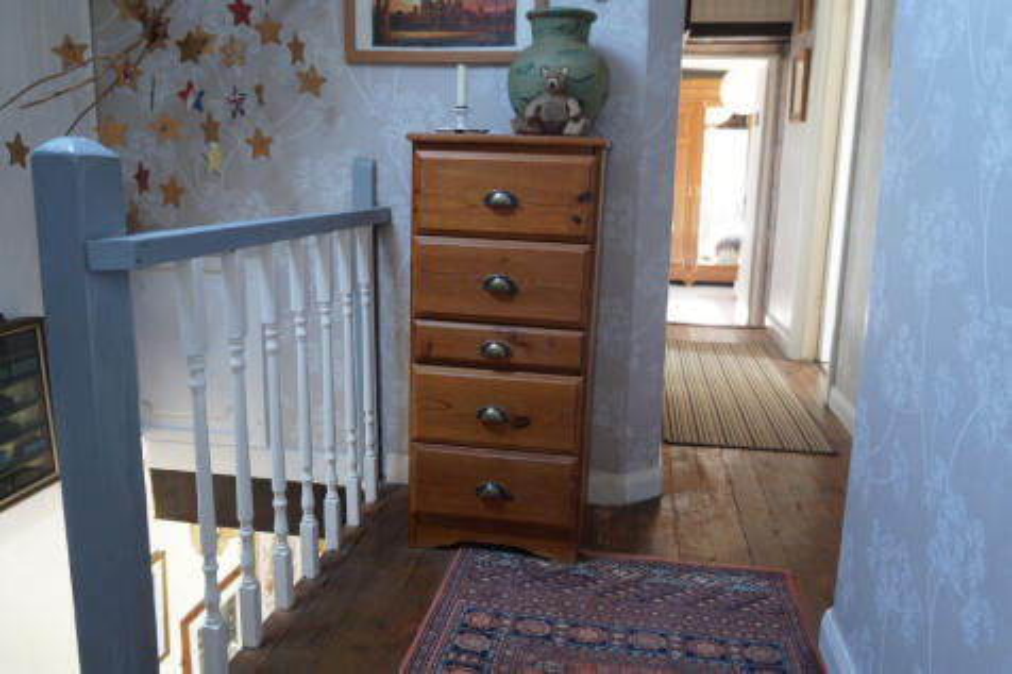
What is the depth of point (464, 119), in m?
2.031
